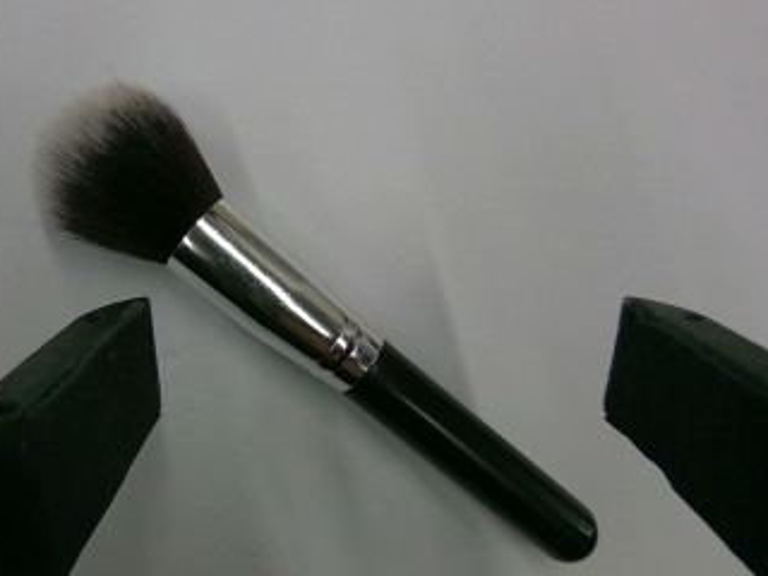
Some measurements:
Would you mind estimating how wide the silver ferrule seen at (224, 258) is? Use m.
0.017 metres
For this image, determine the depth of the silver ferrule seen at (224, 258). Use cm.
11.6 centimetres
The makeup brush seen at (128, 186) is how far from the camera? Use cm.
11.1 centimetres
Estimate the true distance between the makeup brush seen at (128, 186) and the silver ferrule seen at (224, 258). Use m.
0.025 metres
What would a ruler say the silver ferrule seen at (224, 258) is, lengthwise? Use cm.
5.1 centimetres
